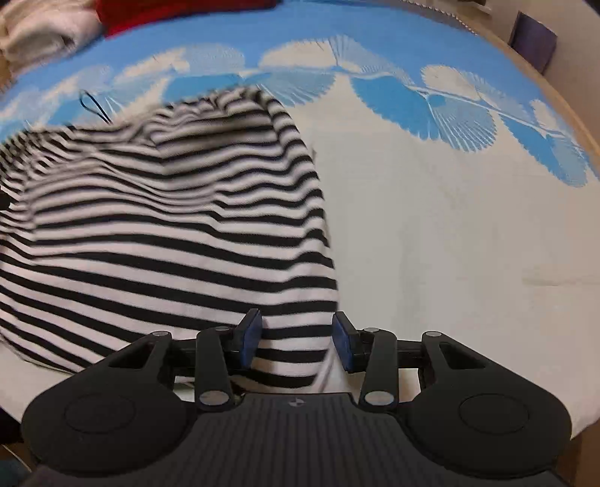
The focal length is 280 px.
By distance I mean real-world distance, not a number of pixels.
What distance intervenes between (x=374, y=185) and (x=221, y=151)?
0.499 ft

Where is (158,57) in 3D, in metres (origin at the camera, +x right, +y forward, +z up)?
(-0.294, 0.433, 0.412)

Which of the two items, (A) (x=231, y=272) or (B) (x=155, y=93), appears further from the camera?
(B) (x=155, y=93)

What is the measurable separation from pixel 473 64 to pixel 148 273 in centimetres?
80.9

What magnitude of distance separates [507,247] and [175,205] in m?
0.331

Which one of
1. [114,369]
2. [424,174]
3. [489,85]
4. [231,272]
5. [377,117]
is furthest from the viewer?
[489,85]

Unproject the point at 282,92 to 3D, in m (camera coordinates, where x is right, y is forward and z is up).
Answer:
(-0.020, 0.349, 0.224)

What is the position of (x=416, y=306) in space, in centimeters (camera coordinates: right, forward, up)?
(9.9, 21.4, -4.5)

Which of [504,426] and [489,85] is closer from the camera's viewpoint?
[504,426]

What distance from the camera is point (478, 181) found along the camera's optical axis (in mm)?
286

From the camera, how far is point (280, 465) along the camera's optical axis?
3.9 centimetres

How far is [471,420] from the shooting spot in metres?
0.044

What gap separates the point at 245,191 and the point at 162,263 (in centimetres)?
8.3

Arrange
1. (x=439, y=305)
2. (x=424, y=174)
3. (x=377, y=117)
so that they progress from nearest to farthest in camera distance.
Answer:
1. (x=439, y=305)
2. (x=424, y=174)
3. (x=377, y=117)

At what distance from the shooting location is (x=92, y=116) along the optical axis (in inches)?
13.31

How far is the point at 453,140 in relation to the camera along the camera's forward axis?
1.049 feet

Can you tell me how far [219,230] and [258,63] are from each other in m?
0.363

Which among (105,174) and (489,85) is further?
(489,85)

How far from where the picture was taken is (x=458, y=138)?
32.3 cm

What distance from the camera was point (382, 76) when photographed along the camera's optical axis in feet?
1.276

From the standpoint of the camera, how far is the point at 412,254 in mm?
236

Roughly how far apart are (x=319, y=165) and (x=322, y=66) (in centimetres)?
24.7

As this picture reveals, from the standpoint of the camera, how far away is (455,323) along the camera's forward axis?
0.678 feet
